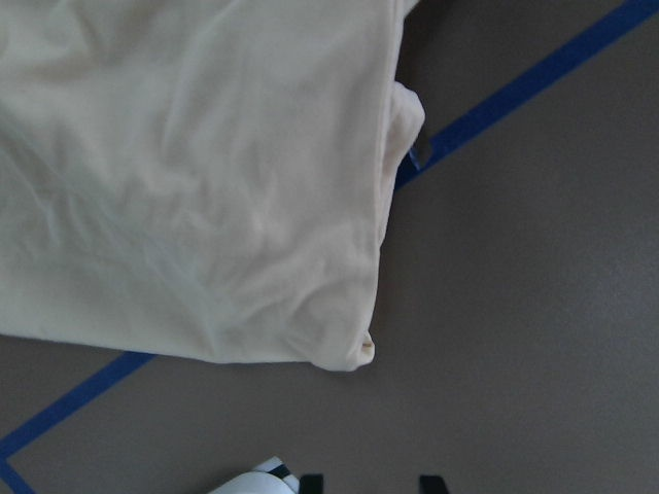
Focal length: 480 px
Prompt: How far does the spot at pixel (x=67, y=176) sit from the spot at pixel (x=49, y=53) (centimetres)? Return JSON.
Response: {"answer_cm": 5.1}

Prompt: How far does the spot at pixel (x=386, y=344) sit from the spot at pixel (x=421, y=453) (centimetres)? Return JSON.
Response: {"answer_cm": 5.8}

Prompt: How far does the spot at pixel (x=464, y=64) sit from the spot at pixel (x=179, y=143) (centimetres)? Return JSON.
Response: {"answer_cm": 11.9}

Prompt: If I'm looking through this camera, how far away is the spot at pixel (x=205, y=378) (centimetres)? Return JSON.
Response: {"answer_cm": 23.1}

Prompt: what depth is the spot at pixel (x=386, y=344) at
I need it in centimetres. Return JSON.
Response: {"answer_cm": 21.9}

